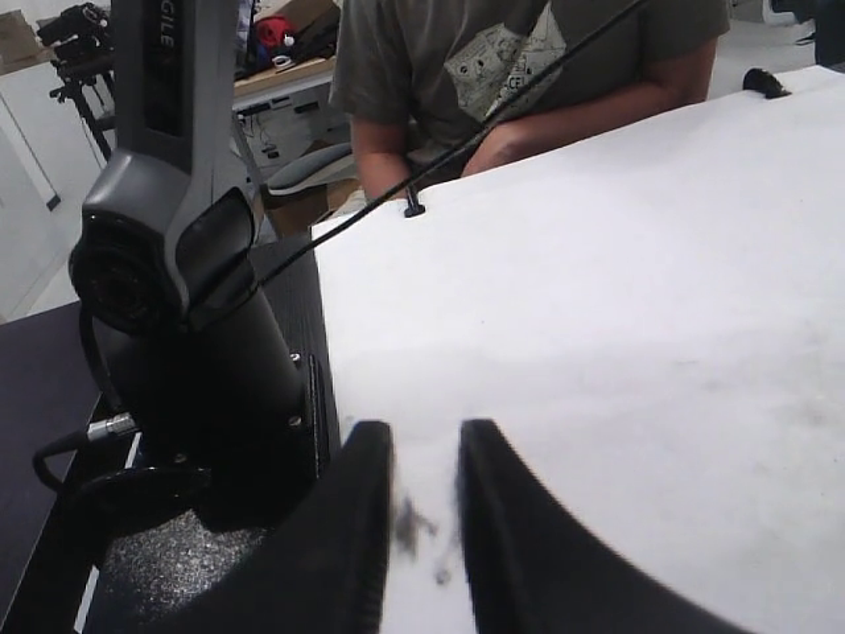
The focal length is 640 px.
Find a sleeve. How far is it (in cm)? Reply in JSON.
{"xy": [371, 86], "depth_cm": 79.4}
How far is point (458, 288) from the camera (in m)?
0.52
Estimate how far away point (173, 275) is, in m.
0.32
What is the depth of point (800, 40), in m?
2.89
